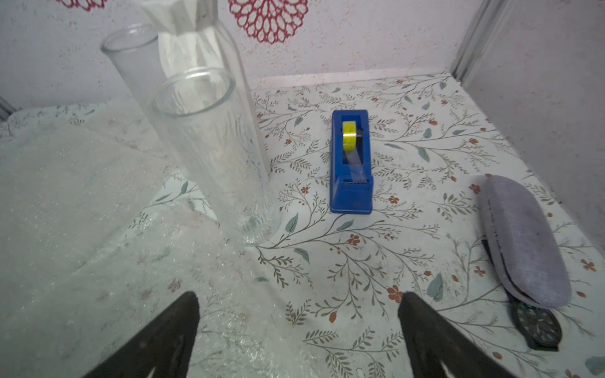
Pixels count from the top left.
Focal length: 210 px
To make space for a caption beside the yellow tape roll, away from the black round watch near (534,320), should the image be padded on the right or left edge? Left.
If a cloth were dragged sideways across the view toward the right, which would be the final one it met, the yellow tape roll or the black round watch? The black round watch.
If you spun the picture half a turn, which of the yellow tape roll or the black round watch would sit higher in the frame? The black round watch.
